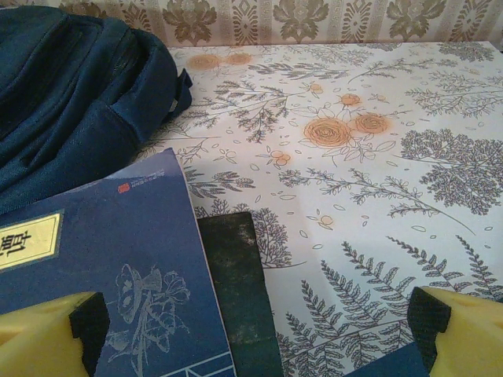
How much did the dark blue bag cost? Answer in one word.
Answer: Unknown
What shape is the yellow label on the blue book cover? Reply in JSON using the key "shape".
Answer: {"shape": "rectangle"}
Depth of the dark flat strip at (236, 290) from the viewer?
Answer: ~157 mm
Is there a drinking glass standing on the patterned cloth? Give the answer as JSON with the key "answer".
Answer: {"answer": "no"}
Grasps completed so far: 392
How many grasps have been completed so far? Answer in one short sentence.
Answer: So far, 392 grasps have been completed.
